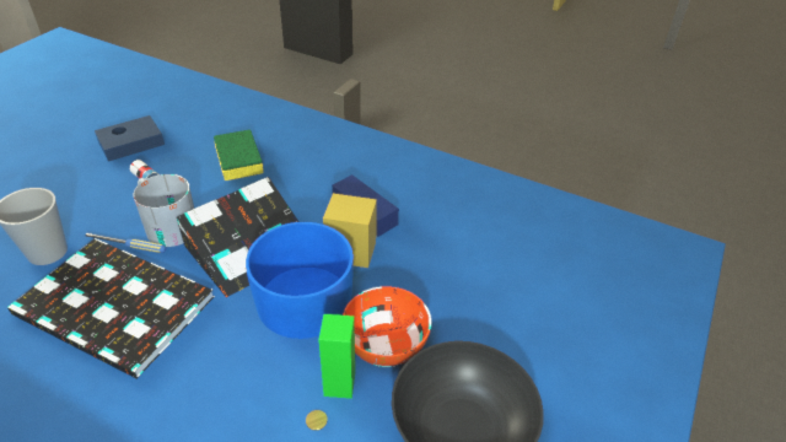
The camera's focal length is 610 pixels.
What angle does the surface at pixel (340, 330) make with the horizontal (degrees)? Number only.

0

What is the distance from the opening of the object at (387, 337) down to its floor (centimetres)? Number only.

4.9

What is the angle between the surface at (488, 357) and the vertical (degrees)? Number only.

24

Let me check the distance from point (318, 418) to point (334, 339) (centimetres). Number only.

11.8

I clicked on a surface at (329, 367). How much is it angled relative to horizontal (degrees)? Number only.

90

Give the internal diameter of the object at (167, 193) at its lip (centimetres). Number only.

7.7

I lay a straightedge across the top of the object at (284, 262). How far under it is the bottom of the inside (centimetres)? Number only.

8.3

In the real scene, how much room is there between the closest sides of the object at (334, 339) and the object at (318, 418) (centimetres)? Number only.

2.0

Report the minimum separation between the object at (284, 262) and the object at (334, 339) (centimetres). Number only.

5.3

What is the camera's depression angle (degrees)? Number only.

42

